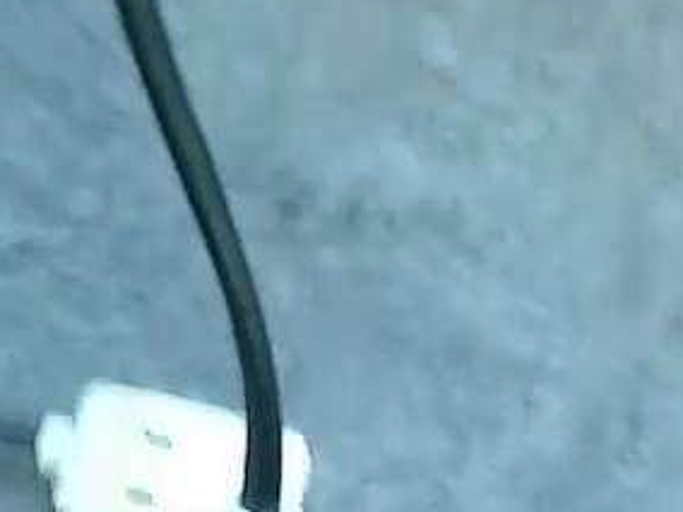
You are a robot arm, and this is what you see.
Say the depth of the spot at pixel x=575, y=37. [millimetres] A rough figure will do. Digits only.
259
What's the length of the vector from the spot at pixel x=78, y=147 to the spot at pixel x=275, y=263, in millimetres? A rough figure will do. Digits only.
53
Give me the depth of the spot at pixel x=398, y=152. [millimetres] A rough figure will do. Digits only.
252
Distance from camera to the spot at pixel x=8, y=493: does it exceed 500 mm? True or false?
false
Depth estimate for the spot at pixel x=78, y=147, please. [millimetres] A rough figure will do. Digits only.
253
